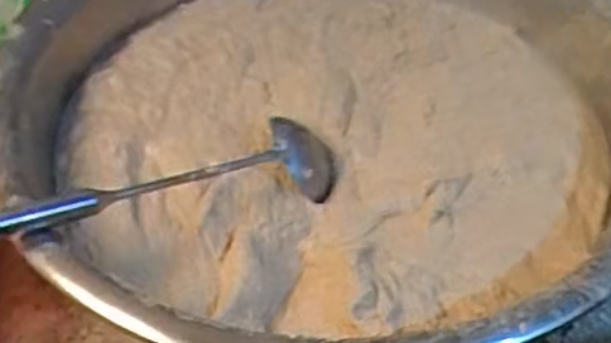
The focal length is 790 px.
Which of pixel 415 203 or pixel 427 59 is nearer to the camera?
pixel 415 203

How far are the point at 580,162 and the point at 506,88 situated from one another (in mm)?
127

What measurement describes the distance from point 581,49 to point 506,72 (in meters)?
0.079

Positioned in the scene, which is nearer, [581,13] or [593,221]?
[593,221]

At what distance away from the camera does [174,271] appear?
2.167ft

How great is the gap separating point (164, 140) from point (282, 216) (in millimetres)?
155

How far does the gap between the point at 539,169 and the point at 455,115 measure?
121 millimetres

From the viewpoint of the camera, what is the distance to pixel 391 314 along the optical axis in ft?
1.988

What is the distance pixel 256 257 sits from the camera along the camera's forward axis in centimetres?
68.1

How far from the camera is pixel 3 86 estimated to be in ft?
2.443

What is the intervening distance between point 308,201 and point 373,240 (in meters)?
0.074

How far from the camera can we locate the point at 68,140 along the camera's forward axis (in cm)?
77.6

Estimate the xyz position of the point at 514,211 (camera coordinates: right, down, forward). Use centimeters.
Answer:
(18.8, 3.6, 69.6)

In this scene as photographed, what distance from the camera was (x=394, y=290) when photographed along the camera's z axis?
2.024 feet

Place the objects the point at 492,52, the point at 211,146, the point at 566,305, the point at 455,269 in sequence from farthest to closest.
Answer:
the point at 492,52 → the point at 211,146 → the point at 455,269 → the point at 566,305

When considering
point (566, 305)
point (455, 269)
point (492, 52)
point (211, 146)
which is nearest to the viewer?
point (566, 305)

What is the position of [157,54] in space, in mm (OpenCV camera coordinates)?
(-156, -122, 866)

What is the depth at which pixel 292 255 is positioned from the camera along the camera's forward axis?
0.688 metres

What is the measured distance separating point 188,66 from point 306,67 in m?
0.128

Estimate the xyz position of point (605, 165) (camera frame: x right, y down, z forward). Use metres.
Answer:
(0.278, -0.005, 0.715)

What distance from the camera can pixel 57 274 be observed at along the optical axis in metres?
0.572

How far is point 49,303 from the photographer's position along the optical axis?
0.758m
